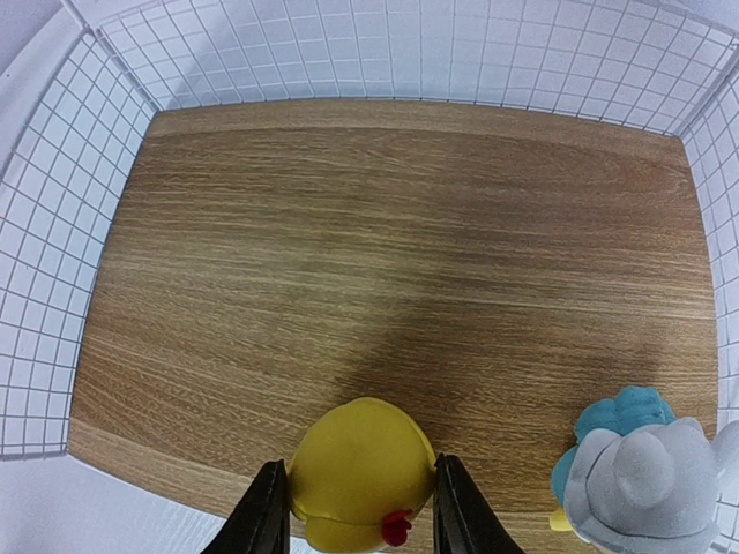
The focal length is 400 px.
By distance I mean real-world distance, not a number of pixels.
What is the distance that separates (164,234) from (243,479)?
11.3 centimetres

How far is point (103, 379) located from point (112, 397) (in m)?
0.010

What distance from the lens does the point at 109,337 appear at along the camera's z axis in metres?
0.157

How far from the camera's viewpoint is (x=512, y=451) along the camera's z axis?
0.124 metres

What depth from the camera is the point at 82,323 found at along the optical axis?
0.532ft

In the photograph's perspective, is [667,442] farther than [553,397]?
No

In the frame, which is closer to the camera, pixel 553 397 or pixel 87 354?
pixel 553 397

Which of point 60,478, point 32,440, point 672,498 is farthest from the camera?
point 60,478

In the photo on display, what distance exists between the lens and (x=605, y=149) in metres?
0.154

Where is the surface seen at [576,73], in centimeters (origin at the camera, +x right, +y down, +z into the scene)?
(9.4, -8.9, 14.0)

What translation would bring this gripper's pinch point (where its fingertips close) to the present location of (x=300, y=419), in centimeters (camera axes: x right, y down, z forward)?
(-2.1, -0.1, 4.4)

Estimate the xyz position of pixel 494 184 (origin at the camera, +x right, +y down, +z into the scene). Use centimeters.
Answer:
(5.5, -3.9, 15.5)

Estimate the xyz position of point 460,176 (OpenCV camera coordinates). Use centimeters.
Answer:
(4.1, -4.2, 15.8)

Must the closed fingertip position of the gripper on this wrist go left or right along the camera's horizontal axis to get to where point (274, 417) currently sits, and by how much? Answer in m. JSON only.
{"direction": "left", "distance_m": 0.032}

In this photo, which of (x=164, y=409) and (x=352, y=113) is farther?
(x=352, y=113)

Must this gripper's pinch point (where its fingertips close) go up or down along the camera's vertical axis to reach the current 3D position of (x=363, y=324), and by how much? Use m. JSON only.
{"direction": "up", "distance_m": 0.035}

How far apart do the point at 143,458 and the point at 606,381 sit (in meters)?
0.188

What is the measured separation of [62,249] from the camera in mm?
146

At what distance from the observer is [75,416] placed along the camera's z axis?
0.484 ft

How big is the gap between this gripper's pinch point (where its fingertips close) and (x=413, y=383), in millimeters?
49

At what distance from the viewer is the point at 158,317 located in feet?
0.512

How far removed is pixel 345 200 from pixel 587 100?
0.124 m

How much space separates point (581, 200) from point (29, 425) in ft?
0.854

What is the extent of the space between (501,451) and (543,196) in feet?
0.333

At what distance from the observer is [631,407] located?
89 mm

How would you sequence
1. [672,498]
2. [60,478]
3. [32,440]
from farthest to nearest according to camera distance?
[60,478] > [32,440] > [672,498]

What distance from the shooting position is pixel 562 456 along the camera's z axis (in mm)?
110
